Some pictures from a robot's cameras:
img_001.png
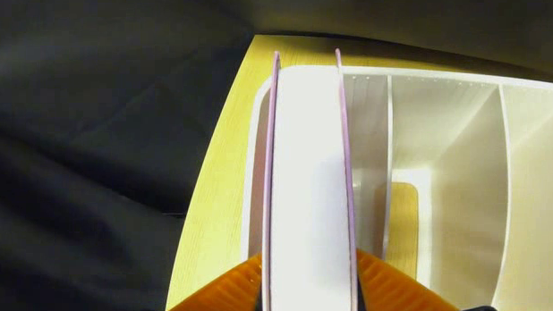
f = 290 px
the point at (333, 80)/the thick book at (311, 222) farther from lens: The point at (333, 80)
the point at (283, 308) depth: 10.1 centimetres
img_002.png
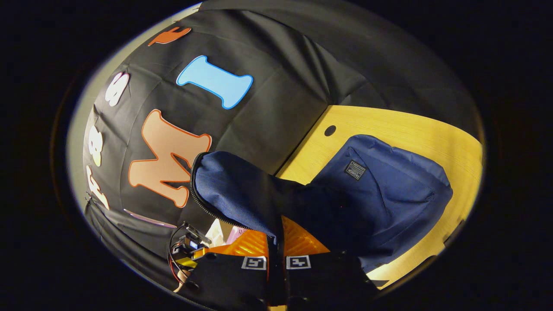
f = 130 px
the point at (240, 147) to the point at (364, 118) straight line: 38.9 centimetres
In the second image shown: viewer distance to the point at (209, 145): 35.3 centimetres
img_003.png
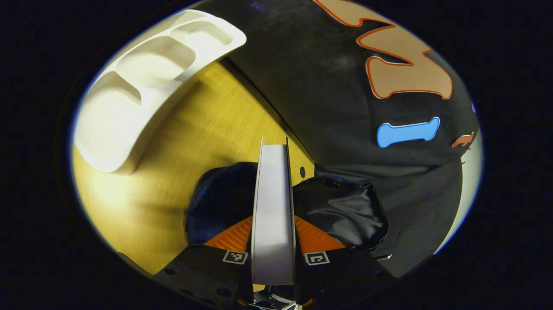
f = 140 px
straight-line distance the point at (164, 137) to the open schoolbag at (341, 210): 36.5 centimetres
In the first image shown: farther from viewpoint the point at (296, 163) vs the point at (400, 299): The point at (296, 163)
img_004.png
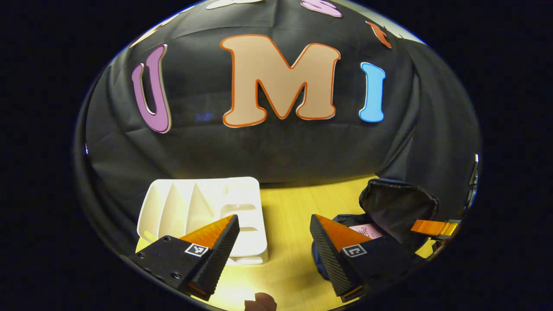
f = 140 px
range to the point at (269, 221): 44.7 centimetres
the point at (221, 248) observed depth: 8.0 centimetres
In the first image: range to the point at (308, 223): 11.9 centimetres
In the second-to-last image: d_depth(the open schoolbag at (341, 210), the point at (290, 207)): 9.6 centimetres
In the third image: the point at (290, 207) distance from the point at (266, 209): 2.2 centimetres
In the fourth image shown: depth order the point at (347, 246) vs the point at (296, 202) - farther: The point at (296, 202)
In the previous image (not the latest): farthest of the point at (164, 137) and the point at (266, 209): The point at (164, 137)
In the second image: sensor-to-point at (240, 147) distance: 39.3 centimetres
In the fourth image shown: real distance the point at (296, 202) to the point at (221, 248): 49.0 centimetres
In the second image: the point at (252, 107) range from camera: 34.1 centimetres
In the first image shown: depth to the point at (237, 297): 10.0 centimetres
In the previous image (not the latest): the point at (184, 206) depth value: 21.2 centimetres
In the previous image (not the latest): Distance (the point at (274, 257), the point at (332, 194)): 19.1 centimetres
